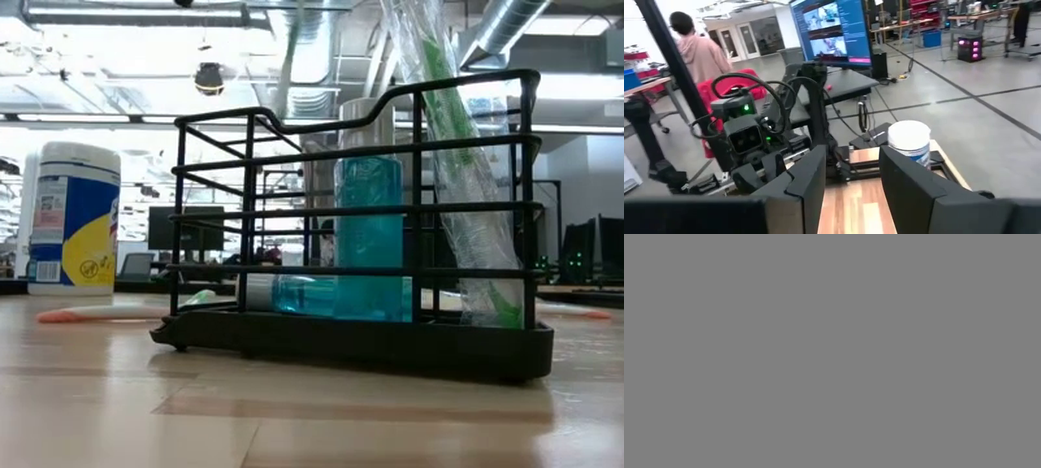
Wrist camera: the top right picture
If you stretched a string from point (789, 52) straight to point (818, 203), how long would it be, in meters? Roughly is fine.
2.87 m
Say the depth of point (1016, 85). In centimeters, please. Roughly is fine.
313 cm
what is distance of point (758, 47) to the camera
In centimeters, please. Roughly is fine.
533 cm
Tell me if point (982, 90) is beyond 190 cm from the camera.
Yes
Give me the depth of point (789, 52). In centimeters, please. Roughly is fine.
276 cm
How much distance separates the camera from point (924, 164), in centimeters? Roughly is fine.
56 cm
